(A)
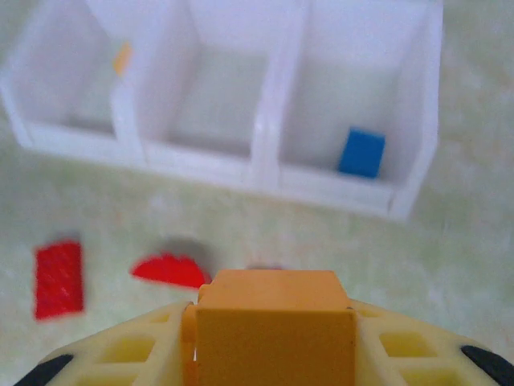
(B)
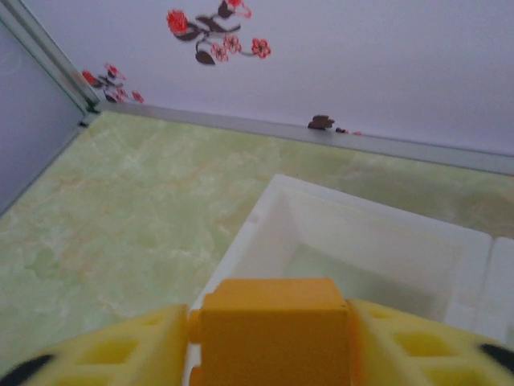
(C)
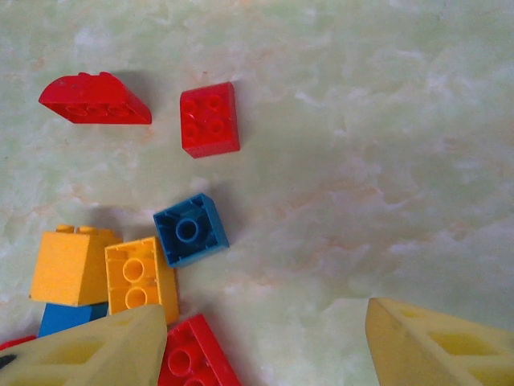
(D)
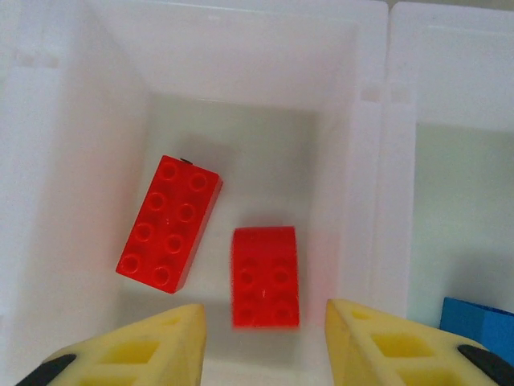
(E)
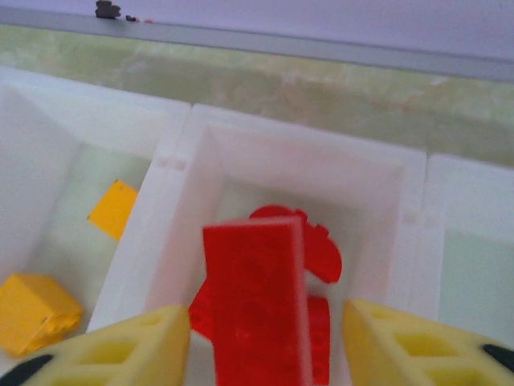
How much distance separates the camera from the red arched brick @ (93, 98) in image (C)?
193 millimeters
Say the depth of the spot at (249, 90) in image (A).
335 millimeters
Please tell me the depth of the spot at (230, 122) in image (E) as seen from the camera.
161 millimeters
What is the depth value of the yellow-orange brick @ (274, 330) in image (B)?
80 millimeters
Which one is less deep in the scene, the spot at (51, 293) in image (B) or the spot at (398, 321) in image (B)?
the spot at (398, 321) in image (B)
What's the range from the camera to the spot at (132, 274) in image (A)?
251 millimeters
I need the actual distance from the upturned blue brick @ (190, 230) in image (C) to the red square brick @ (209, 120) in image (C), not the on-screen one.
66 millimeters
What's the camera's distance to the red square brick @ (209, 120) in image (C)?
187 millimeters
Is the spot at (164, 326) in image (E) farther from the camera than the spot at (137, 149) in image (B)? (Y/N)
N
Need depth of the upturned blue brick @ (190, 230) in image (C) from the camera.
179 millimeters
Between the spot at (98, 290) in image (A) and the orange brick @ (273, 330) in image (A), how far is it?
263 millimeters
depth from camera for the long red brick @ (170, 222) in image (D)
154 millimeters
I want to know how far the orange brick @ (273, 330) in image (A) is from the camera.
70 millimeters
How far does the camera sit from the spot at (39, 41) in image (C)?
255 millimeters
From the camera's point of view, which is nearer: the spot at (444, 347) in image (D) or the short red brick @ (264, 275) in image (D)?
the spot at (444, 347) in image (D)
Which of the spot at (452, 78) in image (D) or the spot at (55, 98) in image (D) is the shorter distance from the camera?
the spot at (55, 98) in image (D)
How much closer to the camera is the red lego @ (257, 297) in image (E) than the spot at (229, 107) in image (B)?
310 millimeters
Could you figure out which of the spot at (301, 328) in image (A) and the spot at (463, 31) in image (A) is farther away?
the spot at (463, 31) in image (A)
